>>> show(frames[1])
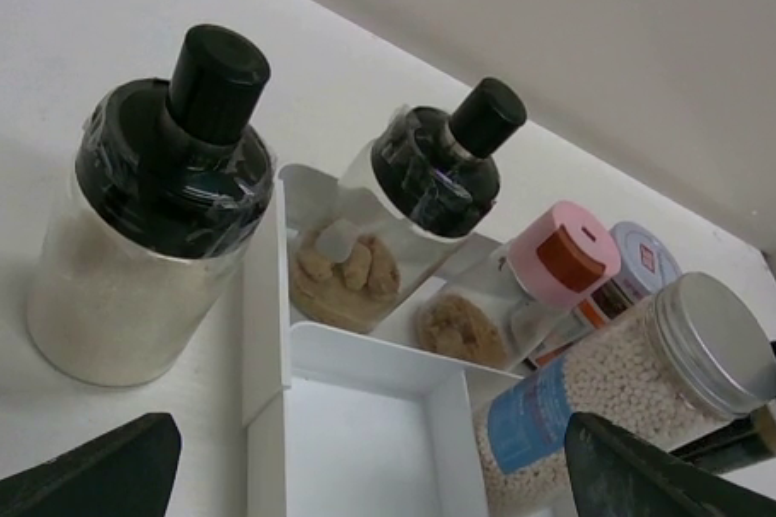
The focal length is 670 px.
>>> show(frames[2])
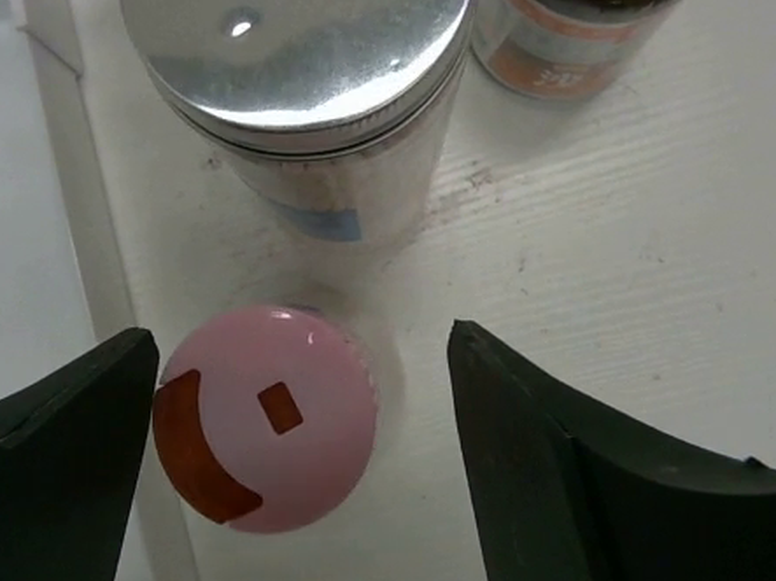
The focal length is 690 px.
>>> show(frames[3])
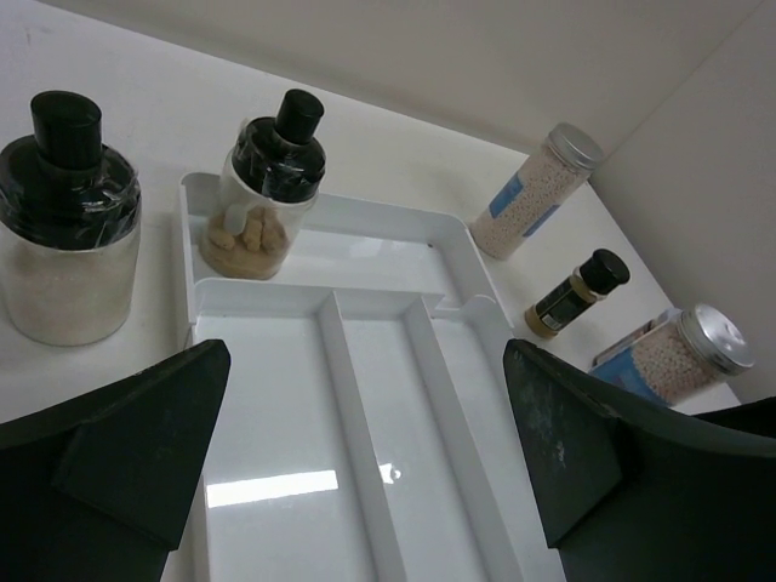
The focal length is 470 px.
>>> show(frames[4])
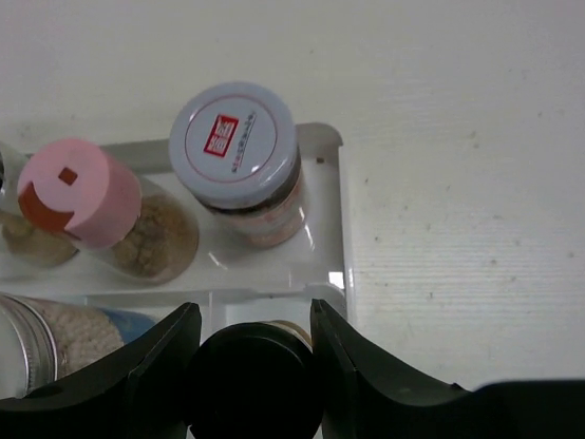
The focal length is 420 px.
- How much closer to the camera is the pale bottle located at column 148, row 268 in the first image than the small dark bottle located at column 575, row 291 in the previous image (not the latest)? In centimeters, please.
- 24.2 cm
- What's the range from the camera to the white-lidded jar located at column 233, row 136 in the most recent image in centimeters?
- About 19.3 cm
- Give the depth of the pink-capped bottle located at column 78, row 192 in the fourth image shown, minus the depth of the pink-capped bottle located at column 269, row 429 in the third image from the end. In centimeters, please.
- 4.7 cm
